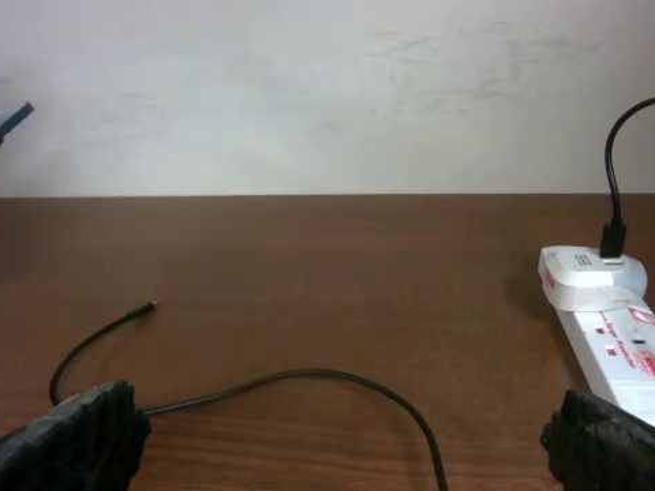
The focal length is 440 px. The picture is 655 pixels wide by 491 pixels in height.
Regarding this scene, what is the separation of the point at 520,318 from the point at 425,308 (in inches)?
3.22

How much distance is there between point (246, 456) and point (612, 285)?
29.0 cm

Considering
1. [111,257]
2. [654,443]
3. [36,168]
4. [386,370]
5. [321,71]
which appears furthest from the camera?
[36,168]

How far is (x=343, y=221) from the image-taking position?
564mm

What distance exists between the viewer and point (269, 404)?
12.41 inches

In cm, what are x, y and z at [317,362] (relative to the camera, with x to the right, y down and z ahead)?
(-0.7, 9.1, 34.8)

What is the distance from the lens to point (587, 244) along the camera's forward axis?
471mm

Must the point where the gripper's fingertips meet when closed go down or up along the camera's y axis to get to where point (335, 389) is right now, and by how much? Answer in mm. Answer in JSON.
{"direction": "down", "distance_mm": 70}

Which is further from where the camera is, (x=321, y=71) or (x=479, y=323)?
(x=321, y=71)

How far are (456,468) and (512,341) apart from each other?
12.8 cm

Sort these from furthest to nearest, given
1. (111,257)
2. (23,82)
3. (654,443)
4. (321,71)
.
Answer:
(23,82) > (321,71) > (111,257) > (654,443)

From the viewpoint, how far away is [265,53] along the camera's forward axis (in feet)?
1.840

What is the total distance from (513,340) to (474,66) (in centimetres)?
35.1

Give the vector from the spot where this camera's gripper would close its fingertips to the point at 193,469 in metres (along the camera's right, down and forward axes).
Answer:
(-0.087, 0.104, 0.181)

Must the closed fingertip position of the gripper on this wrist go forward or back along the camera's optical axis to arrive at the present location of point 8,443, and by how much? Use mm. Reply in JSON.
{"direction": "back", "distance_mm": 27}

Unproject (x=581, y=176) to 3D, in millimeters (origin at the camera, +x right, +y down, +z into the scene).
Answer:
(345, -93, 579)

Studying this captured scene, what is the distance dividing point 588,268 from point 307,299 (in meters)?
0.241

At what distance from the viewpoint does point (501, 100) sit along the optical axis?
0.548m

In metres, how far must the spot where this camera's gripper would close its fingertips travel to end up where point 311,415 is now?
0.225

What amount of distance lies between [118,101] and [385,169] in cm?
37.8

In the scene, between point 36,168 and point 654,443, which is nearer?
point 654,443

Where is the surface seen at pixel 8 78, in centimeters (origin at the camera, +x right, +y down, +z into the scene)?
(-43.4, -22.9, 62.1)

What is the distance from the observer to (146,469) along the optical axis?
0.914 ft

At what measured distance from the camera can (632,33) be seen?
493mm

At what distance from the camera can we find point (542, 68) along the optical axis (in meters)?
0.524

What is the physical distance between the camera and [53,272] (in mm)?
504

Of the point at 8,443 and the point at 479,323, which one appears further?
the point at 479,323
